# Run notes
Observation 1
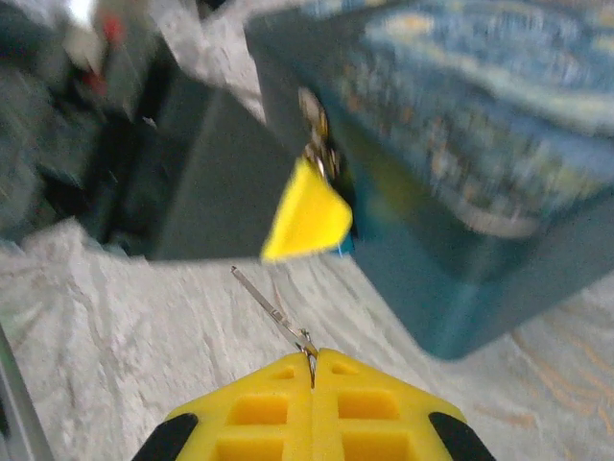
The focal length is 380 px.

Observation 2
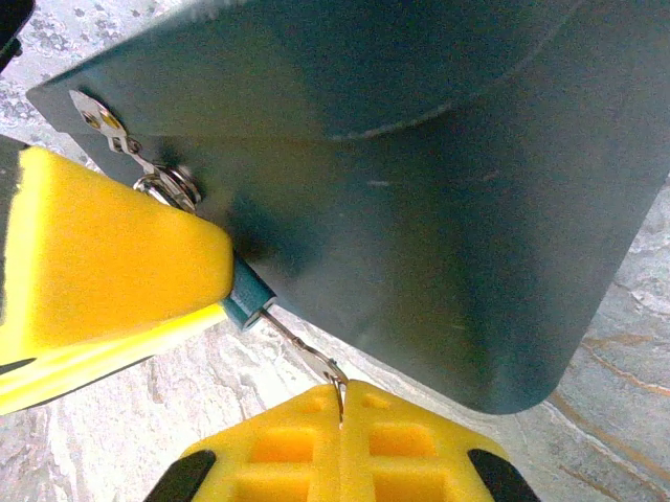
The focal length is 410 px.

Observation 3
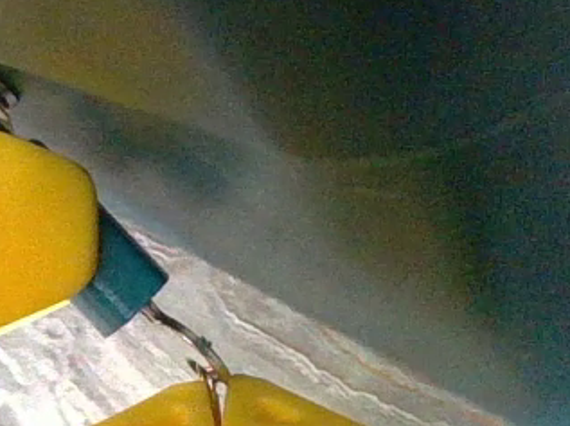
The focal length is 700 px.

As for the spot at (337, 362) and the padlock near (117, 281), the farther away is the spot at (337, 362).
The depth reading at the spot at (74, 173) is 3.1 inches.
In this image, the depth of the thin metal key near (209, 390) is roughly 3.5 inches.
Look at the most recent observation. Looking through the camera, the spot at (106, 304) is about 3.3 inches away.
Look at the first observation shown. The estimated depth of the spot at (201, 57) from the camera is 18.1 inches.
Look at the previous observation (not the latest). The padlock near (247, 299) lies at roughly 3.4 inches from the camera.
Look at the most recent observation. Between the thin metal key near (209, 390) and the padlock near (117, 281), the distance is 0.7 inches.
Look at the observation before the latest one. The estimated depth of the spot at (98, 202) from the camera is 2.7 inches.
